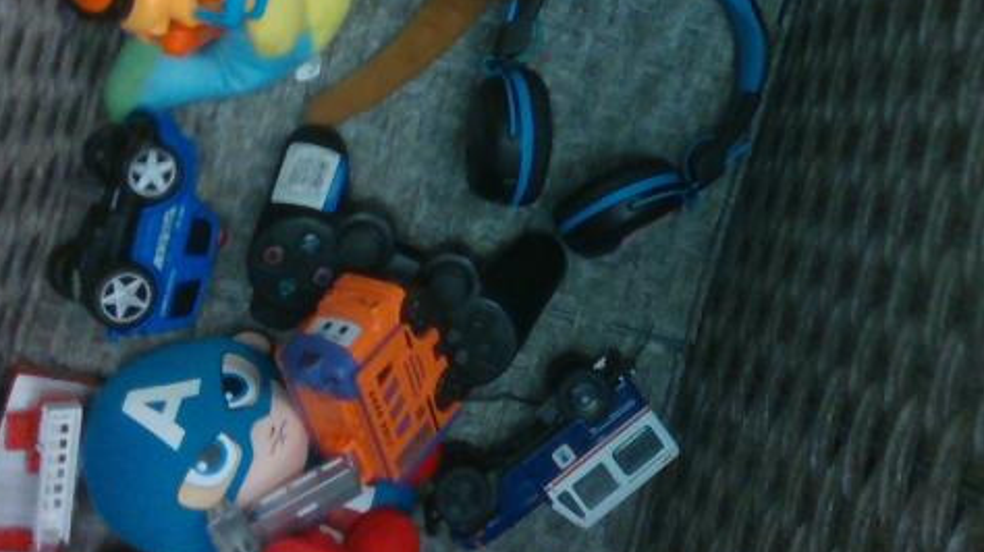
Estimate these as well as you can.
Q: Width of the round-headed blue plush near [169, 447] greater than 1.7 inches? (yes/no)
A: Yes.
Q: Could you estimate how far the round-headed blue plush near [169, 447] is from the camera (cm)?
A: Approx. 52.3 centimetres.
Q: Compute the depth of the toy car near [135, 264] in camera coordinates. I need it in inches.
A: Approx. 21.0 inches.
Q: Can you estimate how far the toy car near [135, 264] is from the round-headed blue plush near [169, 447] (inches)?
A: Approx. 3.0 inches.
